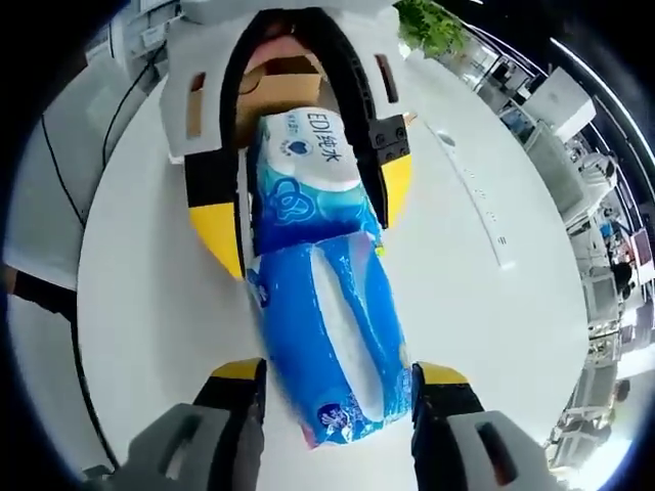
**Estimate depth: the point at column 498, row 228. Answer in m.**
It's roughly 0.275 m from the lens.

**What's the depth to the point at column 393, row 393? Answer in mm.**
111 mm or so.

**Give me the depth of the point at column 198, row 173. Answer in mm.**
66 mm or so.

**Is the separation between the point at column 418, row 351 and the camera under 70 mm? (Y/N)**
N

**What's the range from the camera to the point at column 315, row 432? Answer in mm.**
It's 99 mm away.

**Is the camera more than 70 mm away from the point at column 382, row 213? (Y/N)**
Y

